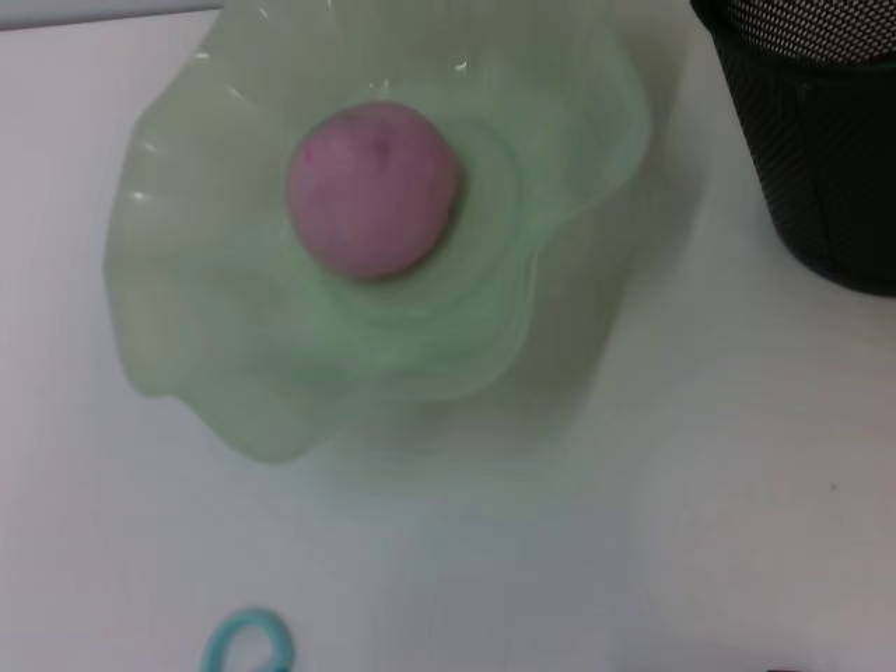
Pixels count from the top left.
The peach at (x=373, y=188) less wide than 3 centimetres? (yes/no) no
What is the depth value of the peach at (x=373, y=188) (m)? Looks like 0.290 metres.
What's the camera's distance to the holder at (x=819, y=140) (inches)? Around 7.1 inches.
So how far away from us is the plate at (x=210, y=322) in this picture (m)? Estimated at 0.319 metres.
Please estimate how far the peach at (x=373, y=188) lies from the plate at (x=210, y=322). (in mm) About 83 millimetres.
